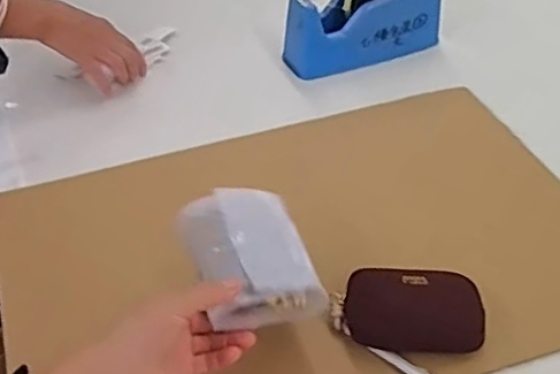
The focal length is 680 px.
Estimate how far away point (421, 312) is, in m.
0.579
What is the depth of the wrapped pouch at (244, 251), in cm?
56.2
